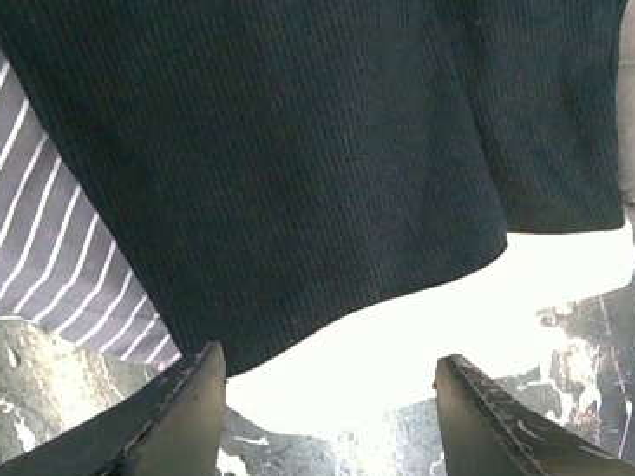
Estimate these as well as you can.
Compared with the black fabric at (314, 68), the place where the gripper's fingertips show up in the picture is lower.
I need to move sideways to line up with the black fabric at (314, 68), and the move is 0.005 meters left.
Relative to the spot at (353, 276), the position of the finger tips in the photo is lower.
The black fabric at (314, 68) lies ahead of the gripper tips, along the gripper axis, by 0.055 meters.
